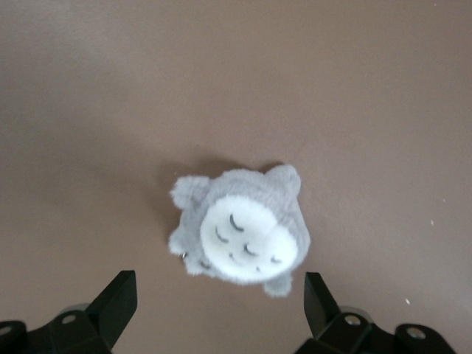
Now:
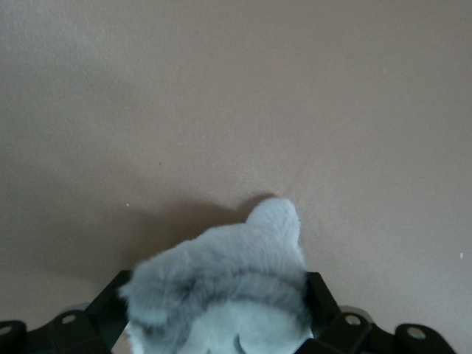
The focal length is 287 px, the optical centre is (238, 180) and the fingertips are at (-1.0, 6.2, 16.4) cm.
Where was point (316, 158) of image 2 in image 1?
[310, 143]
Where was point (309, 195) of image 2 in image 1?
[305, 168]
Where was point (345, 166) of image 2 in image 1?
[333, 149]
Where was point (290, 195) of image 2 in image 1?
[293, 164]
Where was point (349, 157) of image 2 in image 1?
[337, 142]
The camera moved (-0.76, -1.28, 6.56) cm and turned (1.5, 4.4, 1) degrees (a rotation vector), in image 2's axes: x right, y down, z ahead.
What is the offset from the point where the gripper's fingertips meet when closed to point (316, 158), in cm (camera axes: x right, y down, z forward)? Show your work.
In image 1: (310, 143)
Lens distortion: small
Without the rotation = (310, 143) rotated by (-1.5, -4.4, -1) degrees = (286, 150)
Shift in x = 286 - 316 = -30 px
Pixels from centre = 286 - 238 = 48 px
Depth = (focal length * move right - pixels from centre * move ahead) / shift = (287 * (-0.76) - 48 * 6.56) / (-30) = (-218.12 - 314.88) / (-30) = -533 / (-30) = 17.8 cm
Right of the camera = (x - centre x) * depth / focal length = (316 - 238) * 17.8 / 287 = 4.8 cm
Down from the camera = (y - centre y) * depth / focal length = (158 - 180) * 17.8 / 287 = -1.4 cm
From the fingertips = (right, down, depth) - fingertips = (4.8, -1.4, 17.8) - (-1.0, 6.2, 16.4) = (5.8, -7.6, 1.4) cm
Would closing now pinch that exact spot? no
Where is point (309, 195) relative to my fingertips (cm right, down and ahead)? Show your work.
In image 1: (305, 168)
Lens distortion: small
Without the rotation = (305, 168) rotated by (-1.5, -4.4, -1) degrees = (282, 175)
Shift in x = 282 - 309 = -27 px
Pixels from centre = 282 - 238 = 44 px
Depth = (focal length * move right - pixels from centre * move ahead) / shift = (287 * (-0.76) - 44 * 6.56) / (-27) = (-218.12 - 288.64) / (-27) = -506.76 / (-27) = 18.8 cm
Right of the camera = (x - centre x) * depth / focal length = (309 - 238) * 18.8 / 287 = 4.7 cm
Down from the camera = (y - centre y) * depth / focal length = (195 - 180) * 18.8 / 287 = 1.0 cm
From the fingertips = (right, down, depth) - fingertips = (4.7, 1.0, 18.8) - (-1.0, 6.2, 16.4) = (5.7, -5.2, 2.4) cm
Would closing now pinch that exact spot? no
